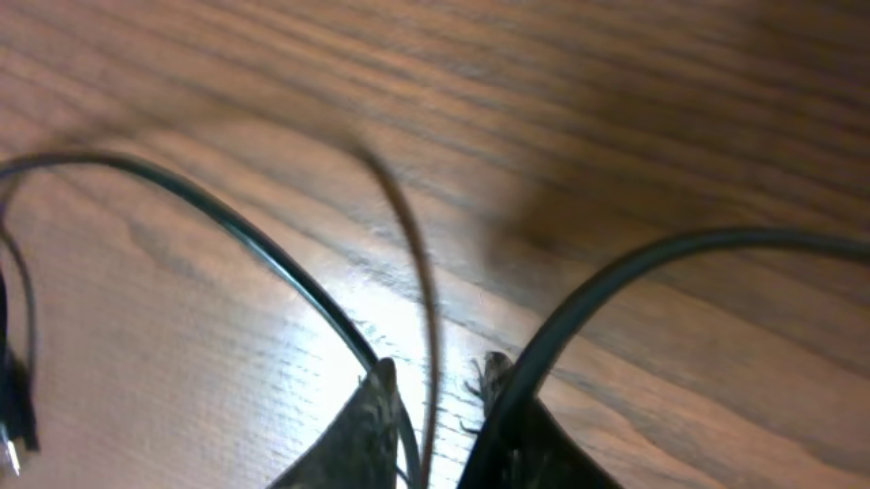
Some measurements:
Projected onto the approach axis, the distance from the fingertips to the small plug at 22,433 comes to 2.4in.
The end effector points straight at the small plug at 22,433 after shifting 6.7in left and 3.0in down.
